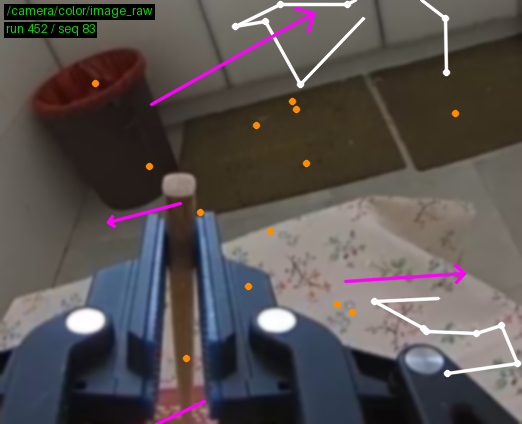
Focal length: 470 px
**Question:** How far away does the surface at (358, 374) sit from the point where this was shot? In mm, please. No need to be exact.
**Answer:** 83

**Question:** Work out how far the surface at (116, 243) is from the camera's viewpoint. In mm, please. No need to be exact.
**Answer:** 991

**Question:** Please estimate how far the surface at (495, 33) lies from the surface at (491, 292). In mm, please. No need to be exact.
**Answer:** 965

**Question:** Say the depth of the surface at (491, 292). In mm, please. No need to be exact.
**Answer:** 410

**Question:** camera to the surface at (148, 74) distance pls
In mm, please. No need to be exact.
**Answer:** 1124

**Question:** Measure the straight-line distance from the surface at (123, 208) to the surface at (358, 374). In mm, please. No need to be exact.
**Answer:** 1037

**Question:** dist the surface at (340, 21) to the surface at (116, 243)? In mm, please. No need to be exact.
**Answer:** 722

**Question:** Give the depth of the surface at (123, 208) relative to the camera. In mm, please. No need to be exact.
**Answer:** 1064

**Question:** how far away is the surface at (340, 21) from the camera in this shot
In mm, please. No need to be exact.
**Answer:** 1052

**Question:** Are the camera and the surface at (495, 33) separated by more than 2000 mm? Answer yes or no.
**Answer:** no

